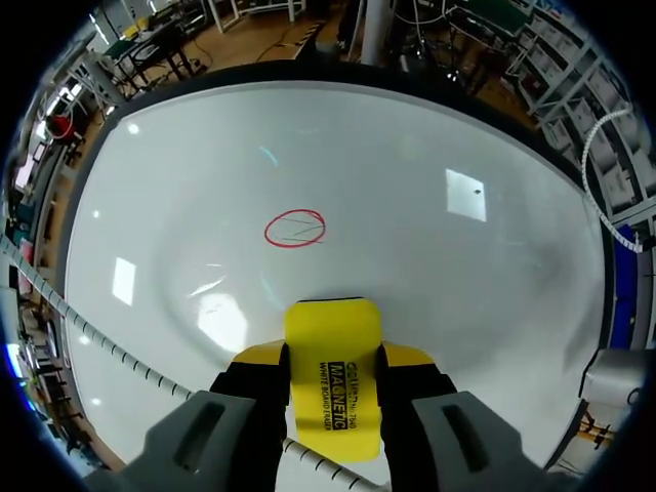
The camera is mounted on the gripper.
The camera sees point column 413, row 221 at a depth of 5.5 inches.
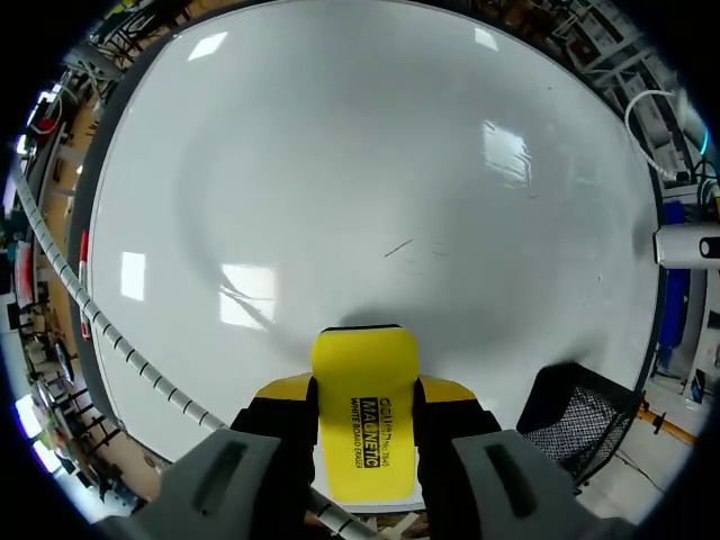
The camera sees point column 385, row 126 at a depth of 5.5 inches.
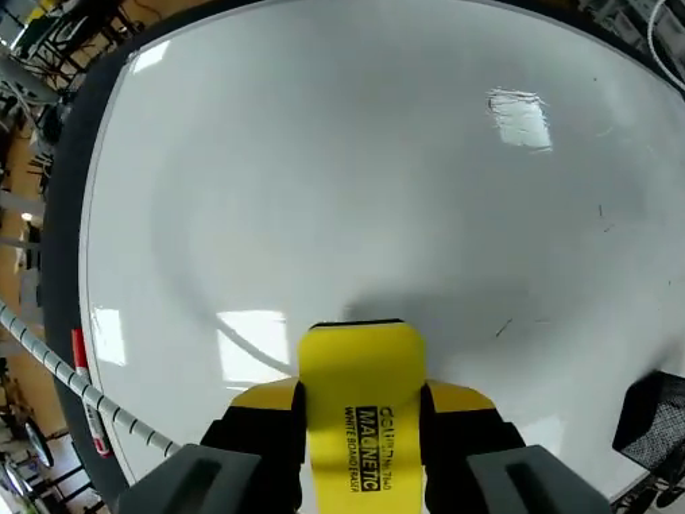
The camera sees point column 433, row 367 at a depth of 6.0 inches.
